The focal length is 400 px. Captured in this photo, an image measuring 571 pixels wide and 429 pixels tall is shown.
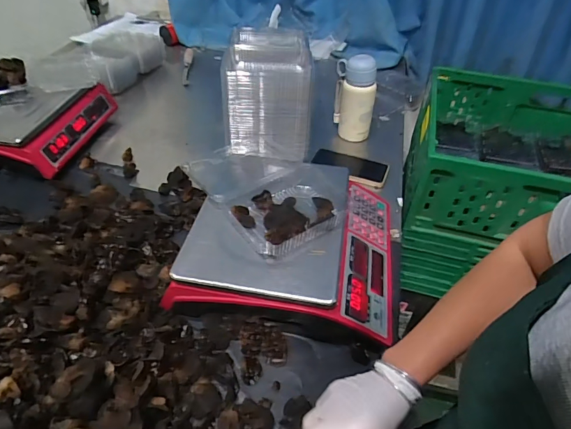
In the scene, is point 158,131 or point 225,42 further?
point 225,42

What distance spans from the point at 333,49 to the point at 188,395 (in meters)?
1.16

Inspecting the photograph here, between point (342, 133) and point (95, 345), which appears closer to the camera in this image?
point (95, 345)

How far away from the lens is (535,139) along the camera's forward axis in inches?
38.73

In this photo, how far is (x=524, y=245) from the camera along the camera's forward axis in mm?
417

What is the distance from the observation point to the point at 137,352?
20.05 inches

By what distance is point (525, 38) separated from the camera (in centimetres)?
121.0

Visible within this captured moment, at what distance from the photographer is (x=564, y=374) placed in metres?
0.23

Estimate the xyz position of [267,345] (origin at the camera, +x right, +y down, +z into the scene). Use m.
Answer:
(-0.025, 0.182, 0.562)

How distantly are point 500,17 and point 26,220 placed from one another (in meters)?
1.35

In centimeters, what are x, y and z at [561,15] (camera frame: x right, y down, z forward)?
(78.6, -56.5, 114.9)

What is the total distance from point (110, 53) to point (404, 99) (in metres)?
0.85

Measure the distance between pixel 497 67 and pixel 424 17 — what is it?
0.917 ft

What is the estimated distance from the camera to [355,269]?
1.950ft

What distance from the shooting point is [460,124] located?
40.49 inches

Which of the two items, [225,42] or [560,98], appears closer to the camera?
[560,98]

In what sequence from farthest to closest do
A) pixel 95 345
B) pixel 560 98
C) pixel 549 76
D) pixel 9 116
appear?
pixel 549 76 > pixel 560 98 > pixel 9 116 > pixel 95 345

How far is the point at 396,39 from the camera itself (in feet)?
4.43

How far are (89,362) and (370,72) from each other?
2.440 ft

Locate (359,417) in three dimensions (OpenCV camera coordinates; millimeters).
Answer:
(76, 206, 411)

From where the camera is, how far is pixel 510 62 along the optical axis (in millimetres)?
1254

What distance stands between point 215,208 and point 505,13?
44.01 inches

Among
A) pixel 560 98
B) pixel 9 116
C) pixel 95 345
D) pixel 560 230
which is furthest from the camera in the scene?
pixel 560 98
